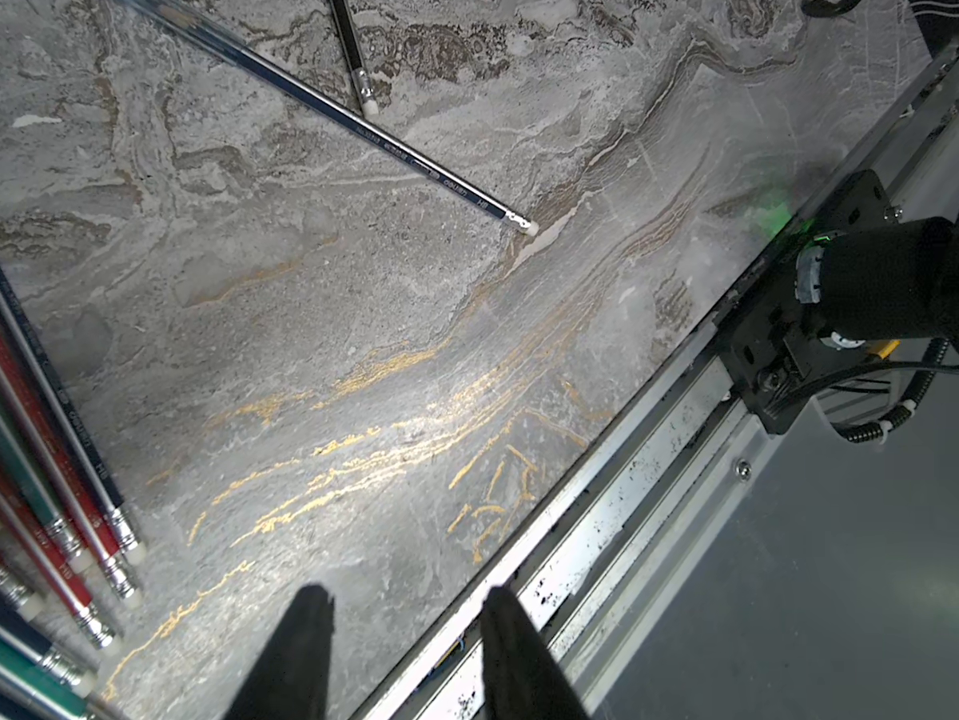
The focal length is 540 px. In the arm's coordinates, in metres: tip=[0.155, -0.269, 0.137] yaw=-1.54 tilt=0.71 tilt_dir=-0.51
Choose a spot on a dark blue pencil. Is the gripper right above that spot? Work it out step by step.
Dark blue pencil: at (320, 107)
Where the gripper would land: (279, 498)
Error right in the image ≈ 0.012 m
Error up in the image ≈ 0.150 m
Image right, in the arm's axes = (cos(yaw), sin(yaw)) = (cos(-1.54), sin(-1.54)) = (0.031, -1.000)
Image up, in the arm's axes = (-sin(yaw), cos(yaw)) = (1.000, 0.031)
Move = error right × image right + error up × image up = 0.012 × (0.031, -1.000) + 0.150 × (1.000, 0.031) = (0.150, -0.007) m
Target = tip + move = (0.155, -0.269) + (0.150, -0.007) = (0.305, -0.276) m
Distance to move = √(0.150² + (-0.007)²) = 0.150 m
Lined up (within 0.02 m)? 0.150 ≥ 0.02, so no
